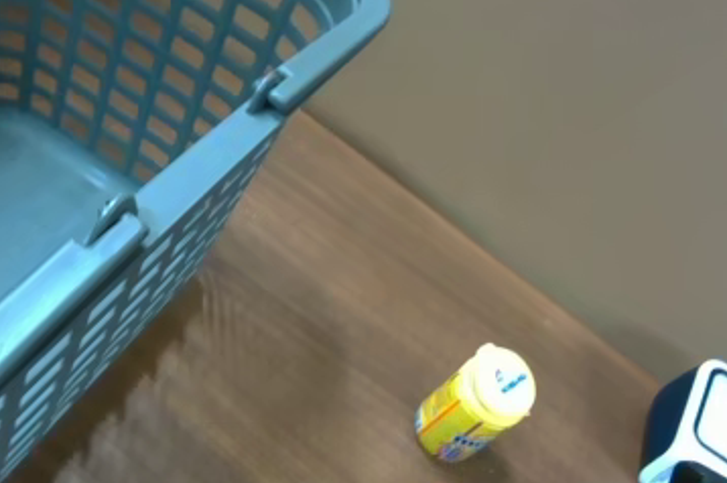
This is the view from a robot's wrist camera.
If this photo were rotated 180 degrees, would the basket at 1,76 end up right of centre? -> yes
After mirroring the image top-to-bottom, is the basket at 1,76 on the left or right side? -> left
